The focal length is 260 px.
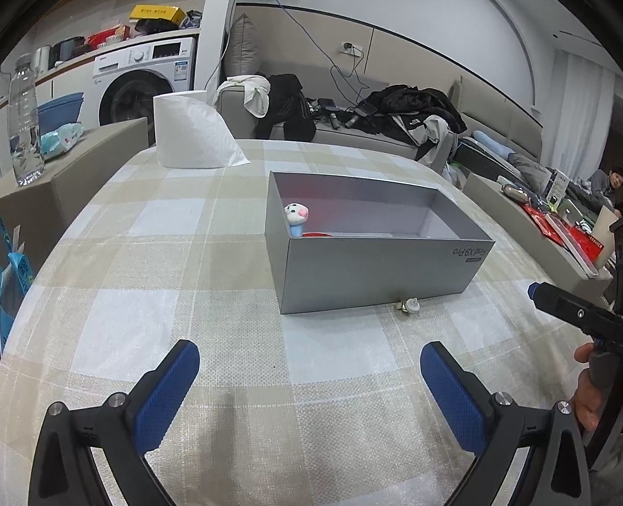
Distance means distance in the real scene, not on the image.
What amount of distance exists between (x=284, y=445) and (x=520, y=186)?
74.6 cm

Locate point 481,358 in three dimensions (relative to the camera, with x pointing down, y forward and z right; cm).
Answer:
(8.1, 16.0, 13.6)

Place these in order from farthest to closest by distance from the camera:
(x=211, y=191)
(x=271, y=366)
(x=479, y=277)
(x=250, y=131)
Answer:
(x=250, y=131) → (x=211, y=191) → (x=479, y=277) → (x=271, y=366)

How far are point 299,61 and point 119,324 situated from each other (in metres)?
1.843

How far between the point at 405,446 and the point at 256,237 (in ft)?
0.666

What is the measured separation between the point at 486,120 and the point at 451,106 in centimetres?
99.1

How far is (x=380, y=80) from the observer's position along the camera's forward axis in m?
1.586

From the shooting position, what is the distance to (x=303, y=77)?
4.623 feet

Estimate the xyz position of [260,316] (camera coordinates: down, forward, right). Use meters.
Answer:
(0.042, 0.166, -0.034)

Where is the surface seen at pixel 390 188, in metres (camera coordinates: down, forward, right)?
(-0.063, 0.238, 0.076)

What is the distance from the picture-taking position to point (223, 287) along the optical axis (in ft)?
0.592

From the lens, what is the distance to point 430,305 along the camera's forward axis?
0.655 feet

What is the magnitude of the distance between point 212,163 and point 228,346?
0.300 metres

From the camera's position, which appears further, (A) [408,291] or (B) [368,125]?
(B) [368,125]

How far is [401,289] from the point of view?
186 millimetres

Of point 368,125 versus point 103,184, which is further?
point 368,125

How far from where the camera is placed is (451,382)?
73 millimetres

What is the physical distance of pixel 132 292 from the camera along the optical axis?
0.518 ft

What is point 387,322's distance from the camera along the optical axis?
17.8 cm

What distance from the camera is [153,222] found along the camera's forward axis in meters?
0.229

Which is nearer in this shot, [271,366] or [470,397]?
[470,397]

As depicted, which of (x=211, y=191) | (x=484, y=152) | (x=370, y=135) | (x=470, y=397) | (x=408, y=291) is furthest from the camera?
(x=484, y=152)

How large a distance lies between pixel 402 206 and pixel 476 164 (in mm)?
1973
